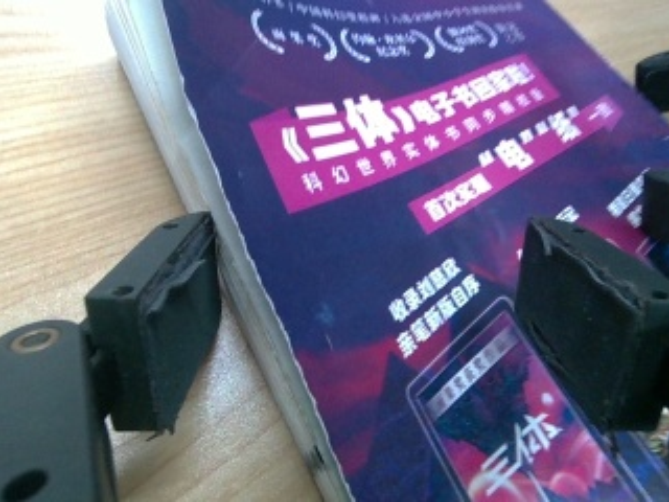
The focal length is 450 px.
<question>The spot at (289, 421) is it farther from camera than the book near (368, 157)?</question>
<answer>no</answer>
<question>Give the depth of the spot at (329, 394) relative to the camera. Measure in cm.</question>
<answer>about 8.4 centimeters</answer>
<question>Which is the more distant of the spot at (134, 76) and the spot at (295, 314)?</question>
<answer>the spot at (134, 76)</answer>
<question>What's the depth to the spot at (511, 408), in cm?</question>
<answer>about 9.8 centimeters</answer>
